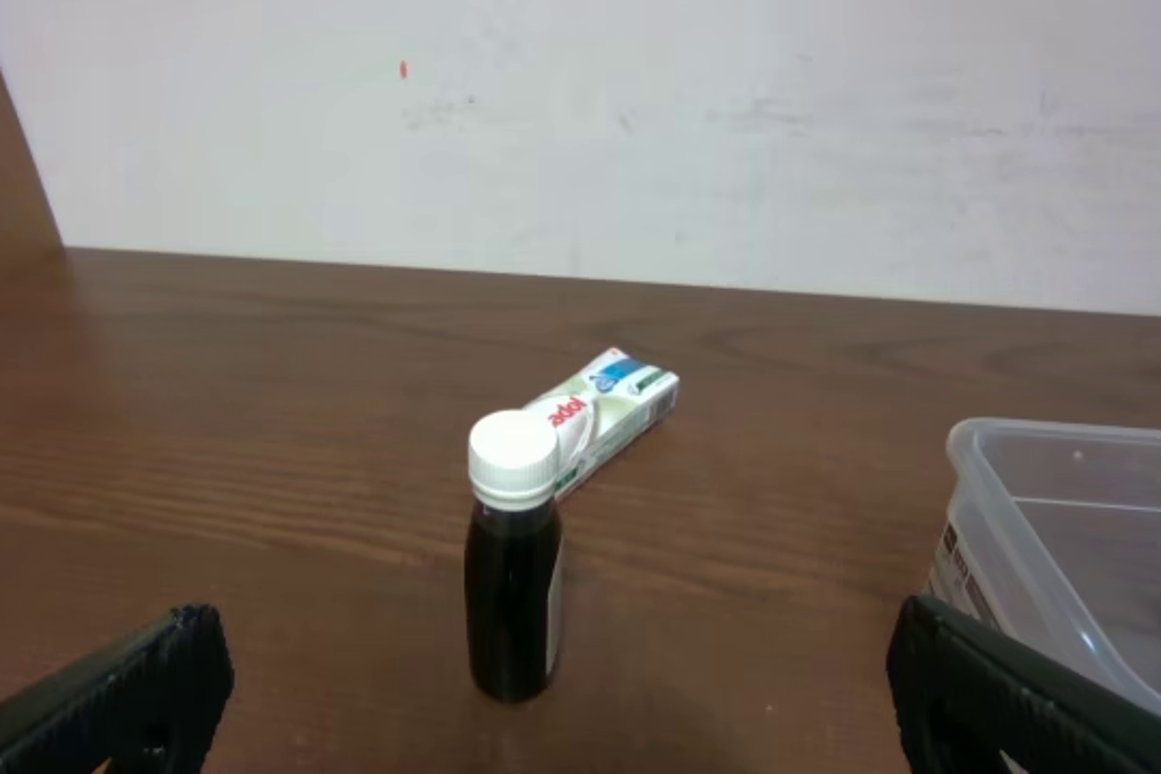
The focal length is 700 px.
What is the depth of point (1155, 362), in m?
0.51
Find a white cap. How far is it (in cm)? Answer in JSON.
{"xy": [517, 459], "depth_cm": 22.6}
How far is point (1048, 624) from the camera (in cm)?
20.0
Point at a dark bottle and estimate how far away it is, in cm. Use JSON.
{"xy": [517, 525], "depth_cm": 23.4}
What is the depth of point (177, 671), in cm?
8.3
